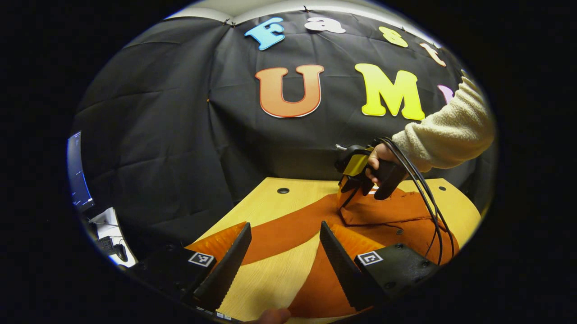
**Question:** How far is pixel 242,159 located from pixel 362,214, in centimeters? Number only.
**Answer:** 60.8

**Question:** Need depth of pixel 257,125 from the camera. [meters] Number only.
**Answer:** 0.609

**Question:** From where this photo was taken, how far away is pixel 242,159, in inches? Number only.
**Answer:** 28.1

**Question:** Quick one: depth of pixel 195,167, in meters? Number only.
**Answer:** 0.590

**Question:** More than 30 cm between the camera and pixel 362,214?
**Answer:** yes

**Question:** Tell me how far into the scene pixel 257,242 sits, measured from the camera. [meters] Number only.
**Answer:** 0.306

